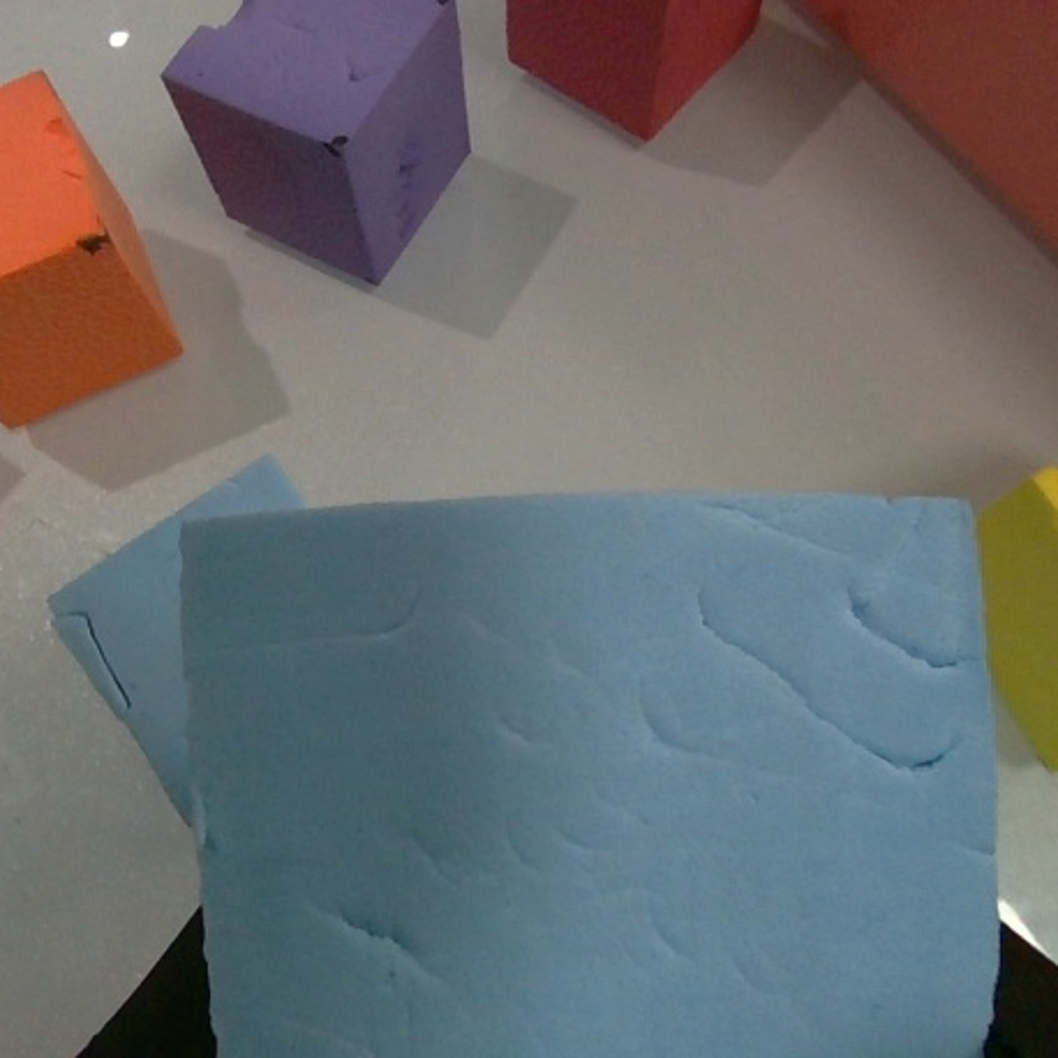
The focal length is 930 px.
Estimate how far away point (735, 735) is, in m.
0.065
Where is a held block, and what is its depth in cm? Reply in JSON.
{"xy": [585, 807], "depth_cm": 6.3}
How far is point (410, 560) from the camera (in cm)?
6.6
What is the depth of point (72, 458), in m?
0.279
